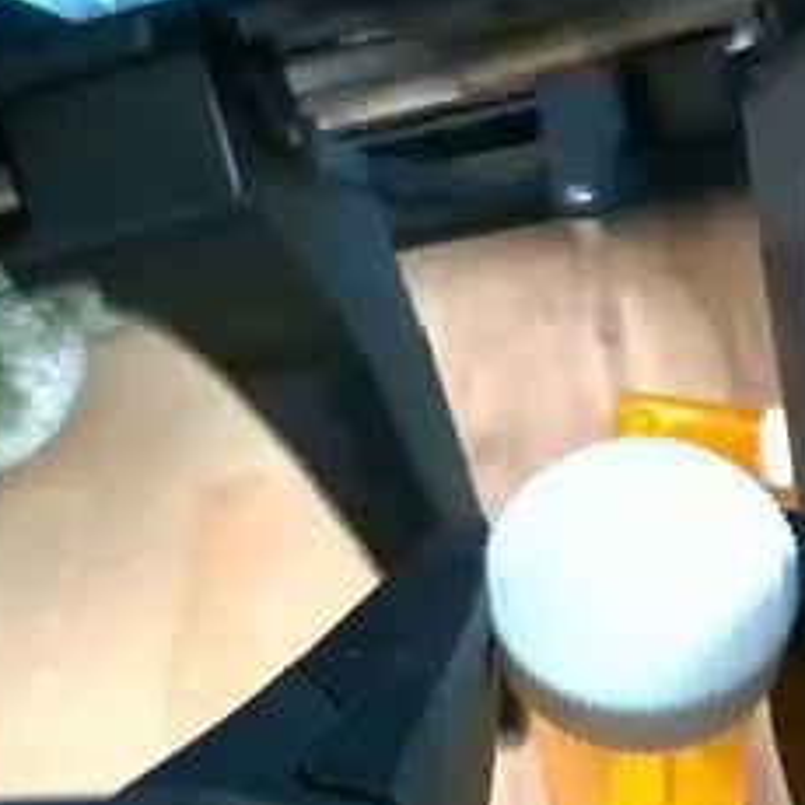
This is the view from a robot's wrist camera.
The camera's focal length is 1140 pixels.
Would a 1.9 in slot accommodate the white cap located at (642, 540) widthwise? yep
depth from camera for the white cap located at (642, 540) 3.7 in
